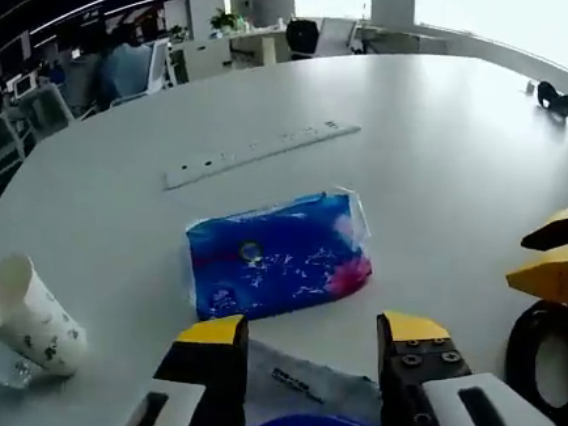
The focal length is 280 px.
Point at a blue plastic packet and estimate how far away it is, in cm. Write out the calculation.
Position in the image: (291, 257)
Edges: (192, 279), (363, 238)
Span in pixels = √((363 - 192)² + (279 - 238)²) = 176 px
Actual span ≈ 13.2 cm
Distance = focal length · actual span / span in pixels = 280 · 13.2 / 176 = 21.0 cm
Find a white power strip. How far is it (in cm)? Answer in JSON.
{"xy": [194, 169], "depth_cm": 33.4}
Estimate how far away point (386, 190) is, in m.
0.288
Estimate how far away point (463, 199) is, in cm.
27.1
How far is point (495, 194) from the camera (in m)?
0.277
